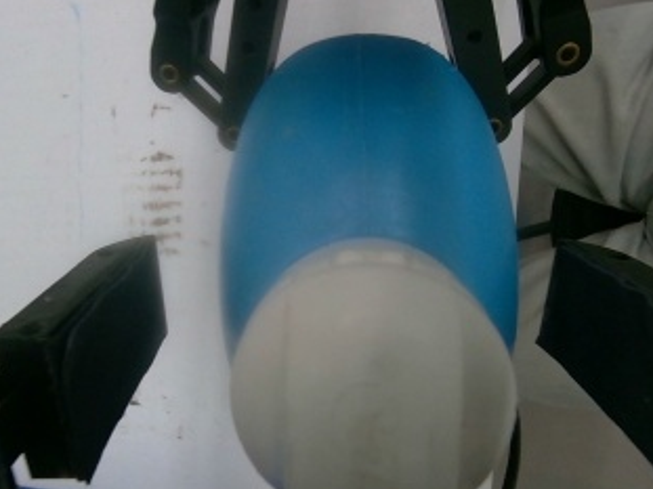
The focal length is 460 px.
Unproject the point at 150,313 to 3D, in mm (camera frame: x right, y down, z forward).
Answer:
(-43, 17, 109)

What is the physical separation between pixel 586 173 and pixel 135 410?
1.457 ft

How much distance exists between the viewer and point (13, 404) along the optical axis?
74mm

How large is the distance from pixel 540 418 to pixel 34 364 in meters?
1.043

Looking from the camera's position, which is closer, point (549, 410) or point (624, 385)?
point (624, 385)

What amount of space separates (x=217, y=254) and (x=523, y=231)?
0.659m

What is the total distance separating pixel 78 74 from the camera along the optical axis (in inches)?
12.34

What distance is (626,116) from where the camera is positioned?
0.399 meters

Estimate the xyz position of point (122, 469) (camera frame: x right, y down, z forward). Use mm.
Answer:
(-153, 169, 334)

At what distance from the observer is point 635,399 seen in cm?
8.8

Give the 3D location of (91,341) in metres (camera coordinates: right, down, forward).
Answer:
(-0.044, 0.018, 0.083)

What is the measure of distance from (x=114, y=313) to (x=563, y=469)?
1.085 m

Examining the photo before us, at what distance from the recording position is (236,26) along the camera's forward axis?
92 mm

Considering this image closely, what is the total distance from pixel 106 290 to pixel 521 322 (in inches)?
16.32

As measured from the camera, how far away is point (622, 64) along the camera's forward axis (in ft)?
1.280

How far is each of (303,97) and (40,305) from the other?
60mm

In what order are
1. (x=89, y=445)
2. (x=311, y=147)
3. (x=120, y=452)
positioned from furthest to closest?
(x=120, y=452) → (x=89, y=445) → (x=311, y=147)

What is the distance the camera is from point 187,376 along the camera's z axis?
324 millimetres

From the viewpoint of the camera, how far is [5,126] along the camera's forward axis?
322mm

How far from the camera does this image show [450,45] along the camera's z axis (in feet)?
0.304

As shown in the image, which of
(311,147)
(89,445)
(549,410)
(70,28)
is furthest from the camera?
(549,410)

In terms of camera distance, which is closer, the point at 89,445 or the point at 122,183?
the point at 89,445

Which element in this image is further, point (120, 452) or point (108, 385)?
point (120, 452)
